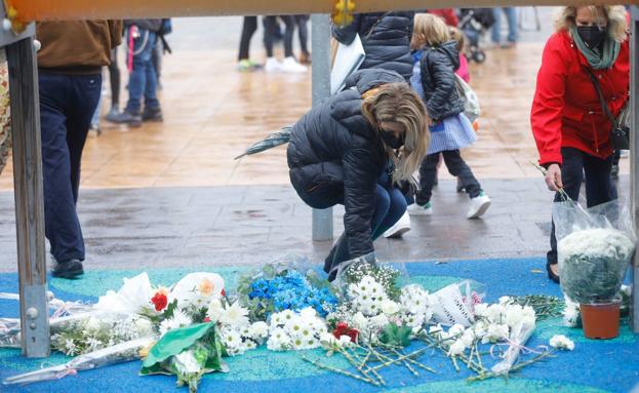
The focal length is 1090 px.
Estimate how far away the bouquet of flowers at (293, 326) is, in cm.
515.2
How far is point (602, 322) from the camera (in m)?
5.121
